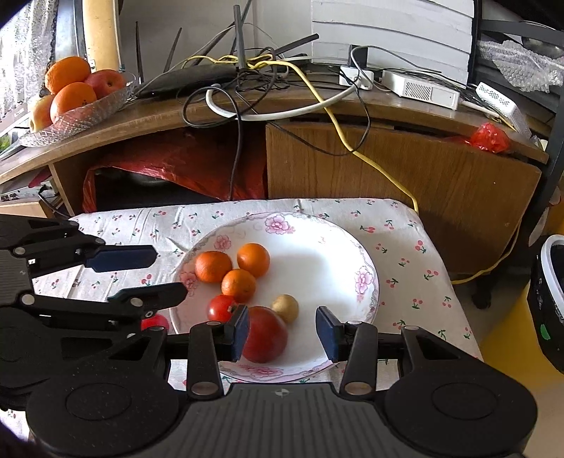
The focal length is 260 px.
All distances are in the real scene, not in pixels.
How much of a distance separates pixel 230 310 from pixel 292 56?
0.556m

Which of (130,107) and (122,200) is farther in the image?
(122,200)

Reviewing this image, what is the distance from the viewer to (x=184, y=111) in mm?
258

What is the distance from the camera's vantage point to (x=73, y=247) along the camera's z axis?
0.126 m

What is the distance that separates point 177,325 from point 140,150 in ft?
1.196

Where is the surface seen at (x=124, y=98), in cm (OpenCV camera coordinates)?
(-25.9, -24.7, 31.7)

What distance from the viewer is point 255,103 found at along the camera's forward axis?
262mm

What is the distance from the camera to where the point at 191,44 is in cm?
48.7

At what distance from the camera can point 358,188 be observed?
336 millimetres

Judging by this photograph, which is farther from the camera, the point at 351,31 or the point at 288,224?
the point at 351,31

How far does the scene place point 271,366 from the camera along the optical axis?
185 millimetres

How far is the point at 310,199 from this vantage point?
1.104 ft

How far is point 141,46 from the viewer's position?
45.3 centimetres

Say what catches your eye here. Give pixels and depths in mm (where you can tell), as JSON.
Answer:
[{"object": "flowered plate", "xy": [338, 246], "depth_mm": 260}, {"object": "tomato", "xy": [221, 308], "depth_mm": 206}, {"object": "small red fruit", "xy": [154, 321]}, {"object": "large dark-red fruit", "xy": [265, 335], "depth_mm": 177}, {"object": "cloth-covered table", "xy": [415, 260], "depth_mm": 266}]

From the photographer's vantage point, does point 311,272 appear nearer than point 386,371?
No

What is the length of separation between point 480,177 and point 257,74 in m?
0.360

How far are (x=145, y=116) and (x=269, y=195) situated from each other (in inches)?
8.14

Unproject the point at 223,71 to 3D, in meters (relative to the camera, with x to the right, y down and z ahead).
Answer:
(-0.101, -0.299, 0.359)
